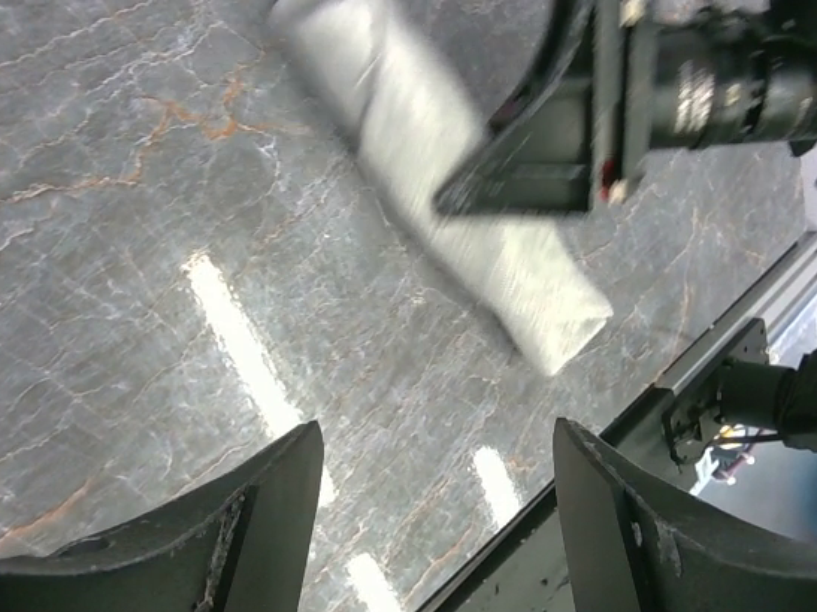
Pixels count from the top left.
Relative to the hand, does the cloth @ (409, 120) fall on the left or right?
left

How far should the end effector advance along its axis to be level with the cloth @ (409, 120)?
around 182 millimeters

